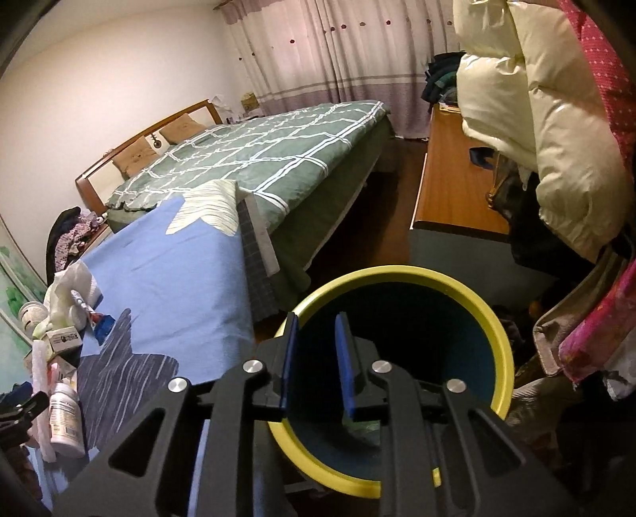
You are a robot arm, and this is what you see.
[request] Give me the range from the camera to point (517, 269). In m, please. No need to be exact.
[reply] 0.43 m.
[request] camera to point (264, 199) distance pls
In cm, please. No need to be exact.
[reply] 74 cm.
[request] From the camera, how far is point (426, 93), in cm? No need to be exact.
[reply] 160 cm.
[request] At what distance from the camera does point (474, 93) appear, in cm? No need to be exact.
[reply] 18 cm.
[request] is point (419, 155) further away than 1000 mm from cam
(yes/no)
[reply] Yes.
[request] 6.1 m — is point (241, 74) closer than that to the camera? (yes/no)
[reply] Yes.
